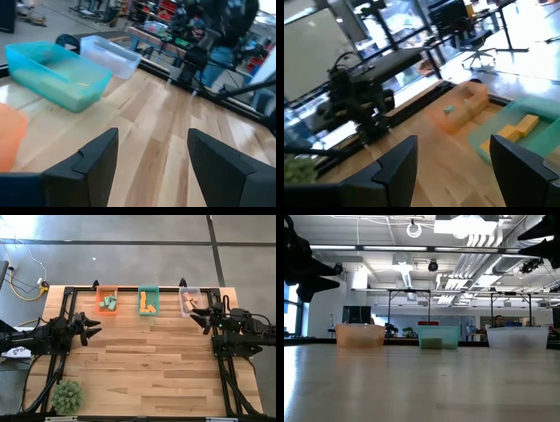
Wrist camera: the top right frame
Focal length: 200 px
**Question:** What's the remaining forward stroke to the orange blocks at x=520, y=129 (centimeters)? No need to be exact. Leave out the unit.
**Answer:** 32

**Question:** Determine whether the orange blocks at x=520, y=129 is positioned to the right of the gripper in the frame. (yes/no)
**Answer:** Yes.

